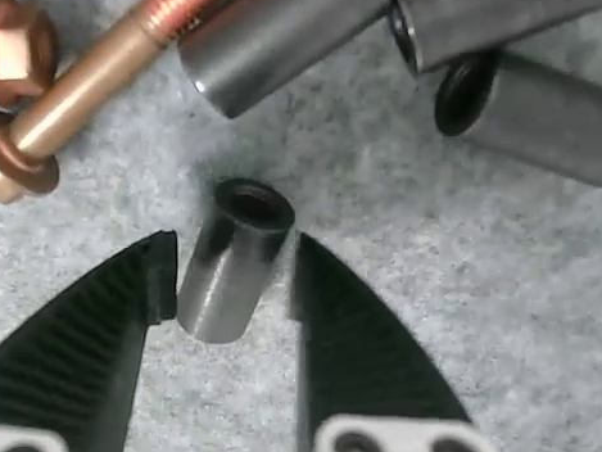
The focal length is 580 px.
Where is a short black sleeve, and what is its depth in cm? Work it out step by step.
Pixel: (232, 261)
Edges: (210, 342), (265, 183)
Size in pixels = √((265 - 210)² + (342 - 183)²) = 168 px
Physical size ≈ 3.6 cm
Depth = focal length · physical size / size in pixels = 580 · 3.6 / 168 = 12.4 cm
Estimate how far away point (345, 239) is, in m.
0.136
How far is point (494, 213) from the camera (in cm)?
13.1
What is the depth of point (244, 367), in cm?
15.8
